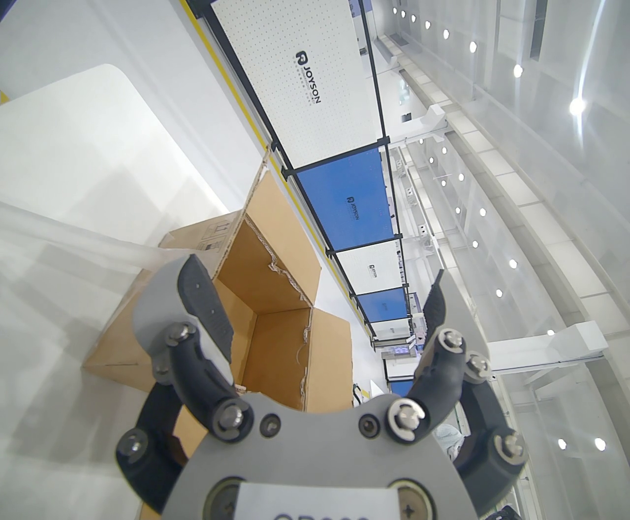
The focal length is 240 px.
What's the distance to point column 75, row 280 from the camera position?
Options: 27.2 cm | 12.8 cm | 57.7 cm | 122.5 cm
27.2 cm
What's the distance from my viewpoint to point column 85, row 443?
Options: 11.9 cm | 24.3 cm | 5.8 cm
24.3 cm
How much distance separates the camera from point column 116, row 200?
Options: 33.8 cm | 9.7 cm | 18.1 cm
33.8 cm
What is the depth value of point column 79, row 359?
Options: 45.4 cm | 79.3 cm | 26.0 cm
26.0 cm
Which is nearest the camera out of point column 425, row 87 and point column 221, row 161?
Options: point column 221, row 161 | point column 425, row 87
point column 221, row 161
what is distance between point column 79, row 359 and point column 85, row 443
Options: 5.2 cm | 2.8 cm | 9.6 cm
9.6 cm
